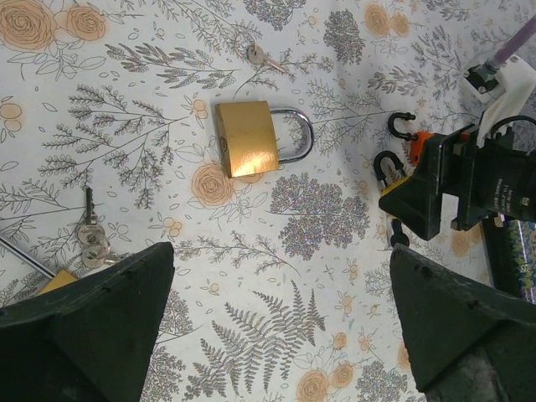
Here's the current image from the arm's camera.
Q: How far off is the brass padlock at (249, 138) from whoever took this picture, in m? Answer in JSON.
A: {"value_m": 0.327}
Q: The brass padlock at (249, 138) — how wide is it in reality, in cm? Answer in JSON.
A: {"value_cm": 6.5}
